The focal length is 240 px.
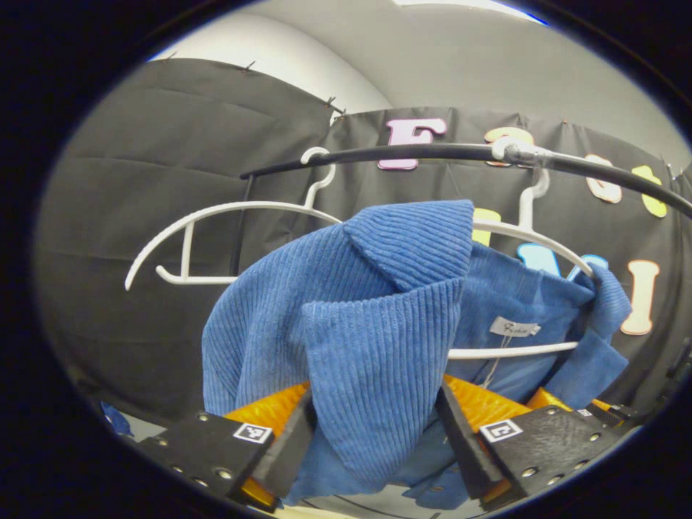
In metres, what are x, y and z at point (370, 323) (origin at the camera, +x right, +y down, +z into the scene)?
(0.009, 0.030, 0.091)

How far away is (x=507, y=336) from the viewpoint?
14.8 centimetres

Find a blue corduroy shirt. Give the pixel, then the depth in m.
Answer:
(376, 310), 0.092 m

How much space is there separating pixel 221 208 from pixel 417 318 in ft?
0.705

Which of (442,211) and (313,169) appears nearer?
(442,211)

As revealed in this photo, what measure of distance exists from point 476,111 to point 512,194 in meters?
0.519

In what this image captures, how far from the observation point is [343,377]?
8.5 cm

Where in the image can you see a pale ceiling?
(477, 65)

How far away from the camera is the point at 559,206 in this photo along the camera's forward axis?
507 millimetres

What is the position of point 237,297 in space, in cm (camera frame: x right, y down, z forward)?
(-6.0, 2.3, 11.5)

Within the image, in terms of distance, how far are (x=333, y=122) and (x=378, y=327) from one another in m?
1.375

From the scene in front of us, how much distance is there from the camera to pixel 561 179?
0.493 m

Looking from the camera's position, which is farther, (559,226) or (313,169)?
(313,169)

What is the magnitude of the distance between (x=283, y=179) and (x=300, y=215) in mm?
215

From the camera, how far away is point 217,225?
83.1 centimetres

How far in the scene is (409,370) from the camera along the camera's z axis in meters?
0.086

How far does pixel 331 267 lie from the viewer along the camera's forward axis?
115 millimetres

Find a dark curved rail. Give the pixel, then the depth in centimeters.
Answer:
(419,153), 19.5 centimeters

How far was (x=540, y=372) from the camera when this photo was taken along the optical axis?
0.148 metres

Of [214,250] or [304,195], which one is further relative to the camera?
[304,195]
